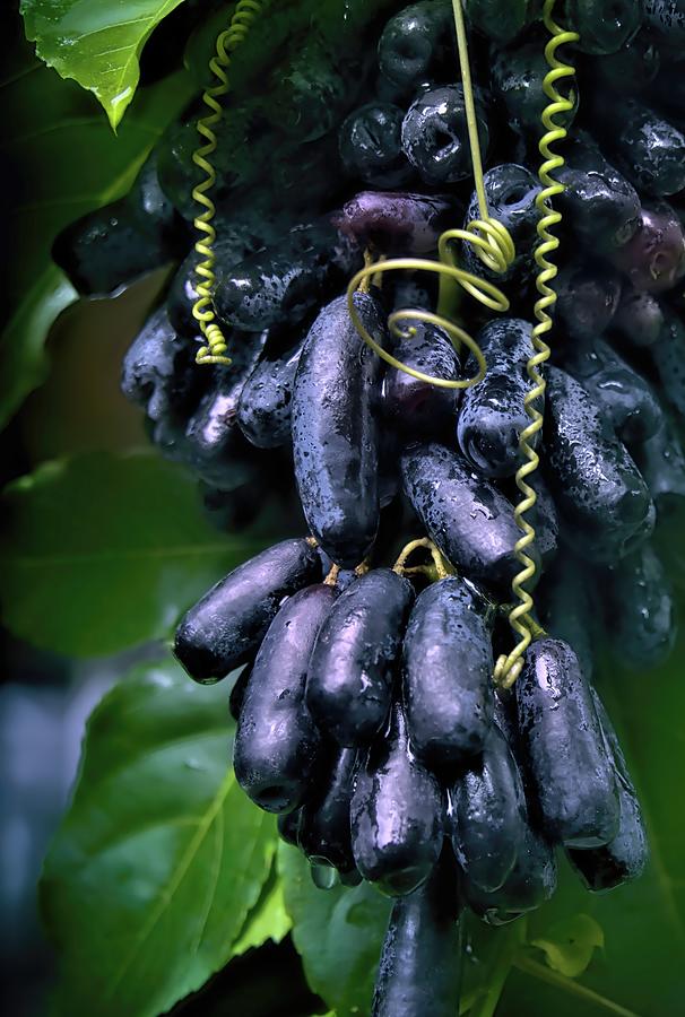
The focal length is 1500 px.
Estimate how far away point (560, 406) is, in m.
0.239
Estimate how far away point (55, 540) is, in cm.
33.2
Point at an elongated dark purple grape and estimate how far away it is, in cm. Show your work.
Position in the image: (338, 431)
Edge pixels: (338, 564), (340, 297)
Apparent size = √((340 - 338)² + (564 - 297)²) = 267 px
Physical size ≈ 4.1 cm
Depth = focal length × physical size / apparent size = 1500 × 4.1 / 267 = 23.0 cm
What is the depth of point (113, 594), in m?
0.332
